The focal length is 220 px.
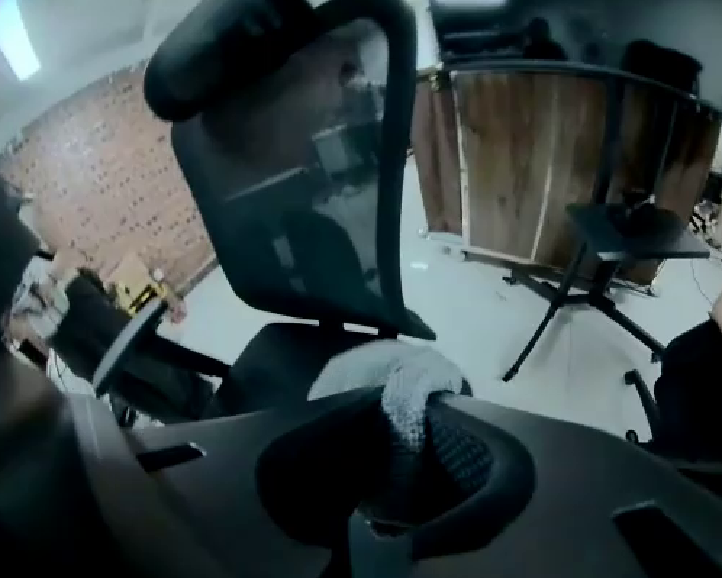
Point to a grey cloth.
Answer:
(403,378)

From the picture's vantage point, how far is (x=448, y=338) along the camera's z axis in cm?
98.6

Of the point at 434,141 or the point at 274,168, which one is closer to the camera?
the point at 274,168

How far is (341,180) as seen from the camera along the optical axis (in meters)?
0.252

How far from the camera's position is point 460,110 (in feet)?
2.188

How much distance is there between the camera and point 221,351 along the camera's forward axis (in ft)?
5.059

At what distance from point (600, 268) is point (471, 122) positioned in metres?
0.853

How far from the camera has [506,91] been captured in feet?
1.642

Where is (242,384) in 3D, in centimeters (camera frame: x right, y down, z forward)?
(-28.4, 22.4, 48.0)

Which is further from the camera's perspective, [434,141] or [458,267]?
[458,267]

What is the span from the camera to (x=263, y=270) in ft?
1.360

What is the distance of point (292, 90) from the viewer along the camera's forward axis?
7.78 inches

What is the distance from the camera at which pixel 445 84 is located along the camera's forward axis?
638 millimetres

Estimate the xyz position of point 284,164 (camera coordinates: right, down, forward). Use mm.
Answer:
(-105, -162, 263)

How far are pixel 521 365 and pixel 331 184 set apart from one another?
984 mm

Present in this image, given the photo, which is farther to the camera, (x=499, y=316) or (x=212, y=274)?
(x=212, y=274)

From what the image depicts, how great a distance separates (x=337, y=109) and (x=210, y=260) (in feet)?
9.694

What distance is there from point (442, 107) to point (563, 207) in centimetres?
67.3
